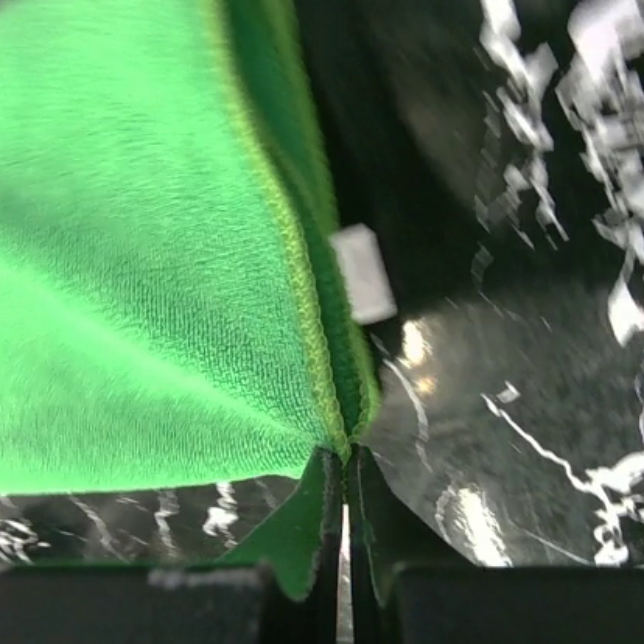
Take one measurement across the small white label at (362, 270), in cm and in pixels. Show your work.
True size ≈ 2.9 cm
Edge pixels: (350, 228), (377, 320)
Size in pixels = √((377 - 350)² + (320 - 228)²) = 96 px
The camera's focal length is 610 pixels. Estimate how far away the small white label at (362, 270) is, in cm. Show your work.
Depth = focal length × true size / size in pixels = 610 × 2.9 / 96 = 18.4 cm
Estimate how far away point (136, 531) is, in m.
0.29
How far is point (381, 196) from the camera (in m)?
0.16
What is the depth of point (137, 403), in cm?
18.7
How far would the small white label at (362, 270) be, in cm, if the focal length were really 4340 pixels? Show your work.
Depth = focal length × true size / size in pixels = 4340 × 2.9 / 96 = 131.1 cm
